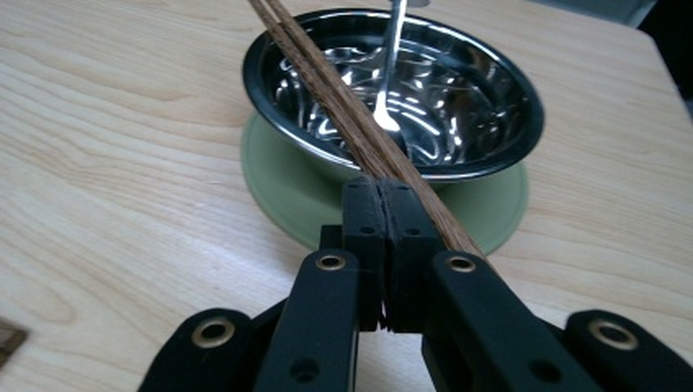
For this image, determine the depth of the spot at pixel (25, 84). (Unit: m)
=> 0.210
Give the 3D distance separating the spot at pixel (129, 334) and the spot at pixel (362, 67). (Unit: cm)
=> 17.7
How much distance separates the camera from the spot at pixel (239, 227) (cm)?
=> 16.1
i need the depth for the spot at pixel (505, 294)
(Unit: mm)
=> 62
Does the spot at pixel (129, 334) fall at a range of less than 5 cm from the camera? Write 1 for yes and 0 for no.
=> 0
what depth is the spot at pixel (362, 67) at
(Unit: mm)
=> 214
